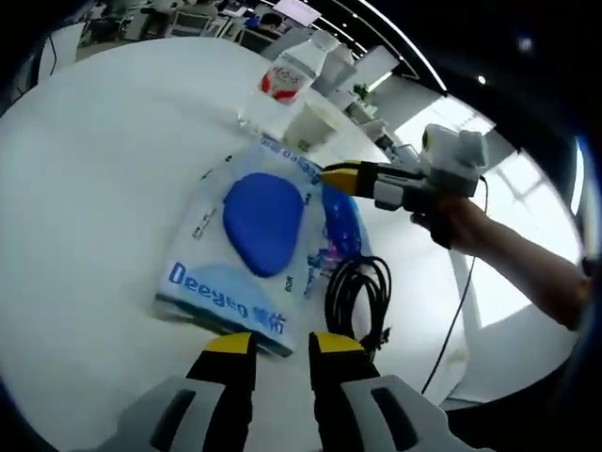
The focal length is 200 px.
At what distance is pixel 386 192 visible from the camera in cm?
17.8

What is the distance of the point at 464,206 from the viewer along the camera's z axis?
14.7 centimetres

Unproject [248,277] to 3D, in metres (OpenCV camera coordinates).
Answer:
(-0.035, 0.031, 0.148)

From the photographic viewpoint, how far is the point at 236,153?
193mm

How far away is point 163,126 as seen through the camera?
0.495 feet

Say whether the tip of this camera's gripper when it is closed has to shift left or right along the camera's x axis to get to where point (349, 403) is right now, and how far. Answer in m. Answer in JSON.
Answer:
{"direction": "right", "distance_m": 0.020}

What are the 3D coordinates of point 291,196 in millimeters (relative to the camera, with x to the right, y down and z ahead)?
(-4, -42, 207)

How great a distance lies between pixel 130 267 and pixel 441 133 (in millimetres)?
273

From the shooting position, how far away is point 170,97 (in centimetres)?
17.0

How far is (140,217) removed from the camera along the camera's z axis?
0.369 ft

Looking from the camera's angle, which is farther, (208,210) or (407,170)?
(407,170)

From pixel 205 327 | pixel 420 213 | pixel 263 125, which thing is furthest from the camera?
pixel 263 125

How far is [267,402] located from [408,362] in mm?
251

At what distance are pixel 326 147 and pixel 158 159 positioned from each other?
0.286 meters

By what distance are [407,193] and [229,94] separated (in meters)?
0.281

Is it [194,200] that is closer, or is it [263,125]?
[194,200]

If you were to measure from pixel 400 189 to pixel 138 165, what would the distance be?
0.240 metres

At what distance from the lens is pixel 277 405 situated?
0.115 m

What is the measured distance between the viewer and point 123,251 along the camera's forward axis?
3.80 inches

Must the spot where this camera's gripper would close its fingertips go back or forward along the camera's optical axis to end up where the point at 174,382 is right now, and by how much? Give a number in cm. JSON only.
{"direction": "back", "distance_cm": 7.5}

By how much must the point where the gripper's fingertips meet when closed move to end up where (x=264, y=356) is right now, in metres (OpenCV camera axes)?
(-0.021, 0.041, 0.008)

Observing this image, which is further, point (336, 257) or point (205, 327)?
point (336, 257)

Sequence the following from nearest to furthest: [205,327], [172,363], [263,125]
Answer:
[172,363]
[205,327]
[263,125]

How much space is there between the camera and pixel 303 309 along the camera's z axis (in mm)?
167

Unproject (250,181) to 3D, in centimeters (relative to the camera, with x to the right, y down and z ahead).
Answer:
(-4.2, -5.3, 18.4)

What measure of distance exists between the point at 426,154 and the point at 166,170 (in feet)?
0.800

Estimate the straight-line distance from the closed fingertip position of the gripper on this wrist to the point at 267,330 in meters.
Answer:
0.027
